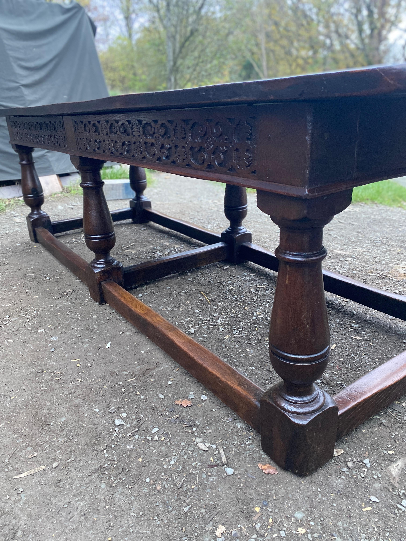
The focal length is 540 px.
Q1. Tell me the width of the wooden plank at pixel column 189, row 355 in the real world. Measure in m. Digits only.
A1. 0.08

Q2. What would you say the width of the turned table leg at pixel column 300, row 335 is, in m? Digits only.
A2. 0.12

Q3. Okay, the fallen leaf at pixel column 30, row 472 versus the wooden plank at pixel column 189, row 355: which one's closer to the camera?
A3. fallen leaf

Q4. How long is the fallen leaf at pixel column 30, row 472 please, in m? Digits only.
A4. 0.08

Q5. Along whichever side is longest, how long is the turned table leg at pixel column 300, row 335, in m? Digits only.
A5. 0.58

